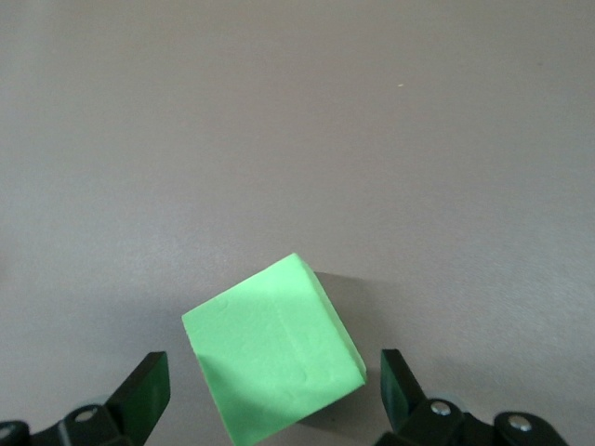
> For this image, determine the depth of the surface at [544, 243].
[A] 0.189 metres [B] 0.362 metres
A
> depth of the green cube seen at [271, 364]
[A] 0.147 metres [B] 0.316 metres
A
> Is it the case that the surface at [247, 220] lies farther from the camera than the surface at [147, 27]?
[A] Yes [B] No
B
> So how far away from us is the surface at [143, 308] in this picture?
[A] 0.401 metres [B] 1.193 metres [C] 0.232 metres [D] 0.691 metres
C
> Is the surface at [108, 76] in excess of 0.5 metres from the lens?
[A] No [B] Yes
A
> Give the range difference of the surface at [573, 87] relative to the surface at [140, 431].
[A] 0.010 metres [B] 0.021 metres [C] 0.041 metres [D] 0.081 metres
D
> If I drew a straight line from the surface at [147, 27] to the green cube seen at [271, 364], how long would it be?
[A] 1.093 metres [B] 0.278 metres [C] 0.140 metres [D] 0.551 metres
B
